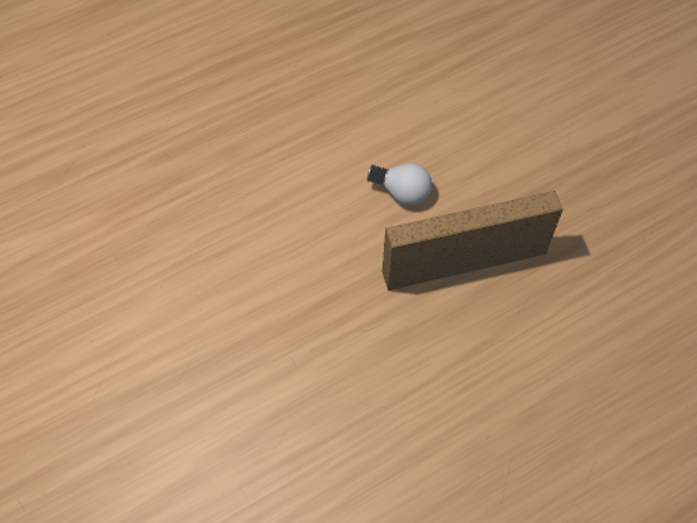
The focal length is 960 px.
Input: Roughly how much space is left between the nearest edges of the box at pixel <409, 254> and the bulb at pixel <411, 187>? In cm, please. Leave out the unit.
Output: 3.7
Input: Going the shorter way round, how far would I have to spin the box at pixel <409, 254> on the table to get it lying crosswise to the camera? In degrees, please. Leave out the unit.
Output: 15
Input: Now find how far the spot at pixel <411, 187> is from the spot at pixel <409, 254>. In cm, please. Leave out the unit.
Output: 6.2
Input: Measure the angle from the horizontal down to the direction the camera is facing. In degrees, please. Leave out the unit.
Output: 61
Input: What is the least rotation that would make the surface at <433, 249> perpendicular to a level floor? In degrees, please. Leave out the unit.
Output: 0
